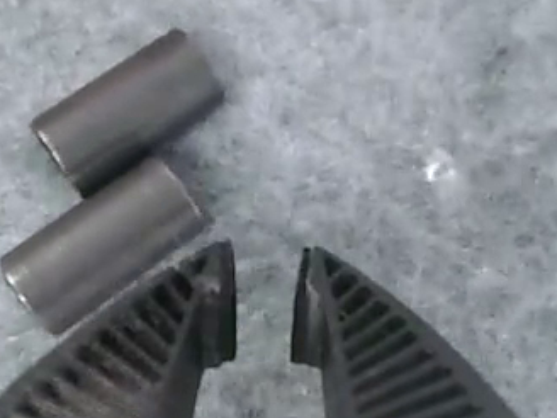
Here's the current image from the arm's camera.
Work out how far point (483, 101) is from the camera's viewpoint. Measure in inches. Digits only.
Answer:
6.9
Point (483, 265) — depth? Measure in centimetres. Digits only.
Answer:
16.9
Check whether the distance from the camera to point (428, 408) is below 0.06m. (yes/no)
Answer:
no
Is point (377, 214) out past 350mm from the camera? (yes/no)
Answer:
no
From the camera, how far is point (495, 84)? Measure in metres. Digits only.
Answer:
0.175
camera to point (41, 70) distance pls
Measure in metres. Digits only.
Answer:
0.158
